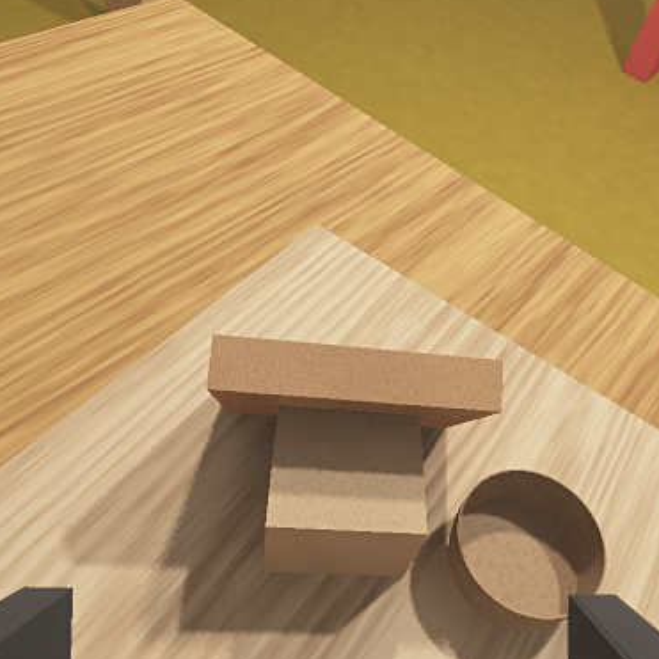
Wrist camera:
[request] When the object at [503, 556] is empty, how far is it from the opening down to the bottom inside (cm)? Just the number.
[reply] 2.9
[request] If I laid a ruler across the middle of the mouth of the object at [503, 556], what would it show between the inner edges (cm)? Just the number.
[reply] 7.9
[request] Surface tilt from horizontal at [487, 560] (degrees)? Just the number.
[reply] 0
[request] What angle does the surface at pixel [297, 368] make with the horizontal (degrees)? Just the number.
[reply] 27
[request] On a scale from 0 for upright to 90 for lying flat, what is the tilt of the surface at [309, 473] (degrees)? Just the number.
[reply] 90
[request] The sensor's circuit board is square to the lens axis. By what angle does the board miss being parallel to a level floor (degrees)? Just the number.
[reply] 40
